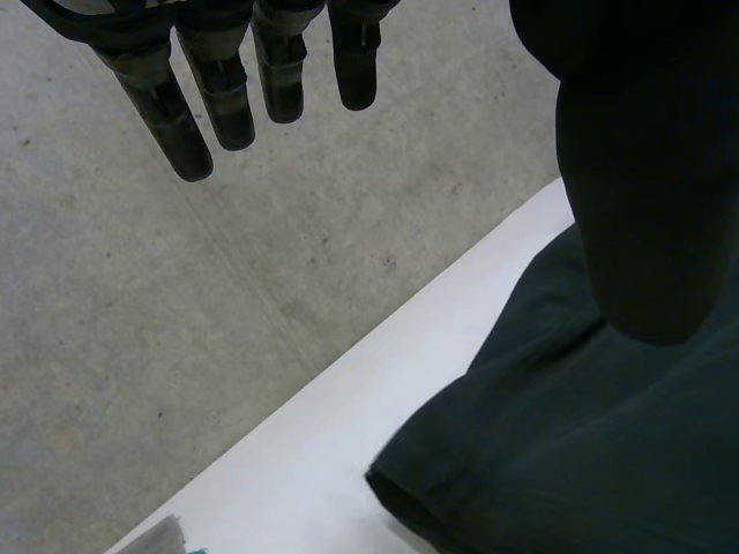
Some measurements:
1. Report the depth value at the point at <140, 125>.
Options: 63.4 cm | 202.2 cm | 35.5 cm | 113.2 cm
63.4 cm
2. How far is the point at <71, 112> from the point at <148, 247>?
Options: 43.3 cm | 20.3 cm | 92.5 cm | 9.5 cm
20.3 cm
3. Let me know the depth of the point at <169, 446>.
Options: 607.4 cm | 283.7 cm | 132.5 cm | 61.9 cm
61.9 cm
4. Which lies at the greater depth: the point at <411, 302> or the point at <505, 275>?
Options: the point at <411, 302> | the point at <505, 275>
the point at <411, 302>
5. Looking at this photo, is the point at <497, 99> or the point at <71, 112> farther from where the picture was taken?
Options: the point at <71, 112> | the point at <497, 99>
the point at <497, 99>
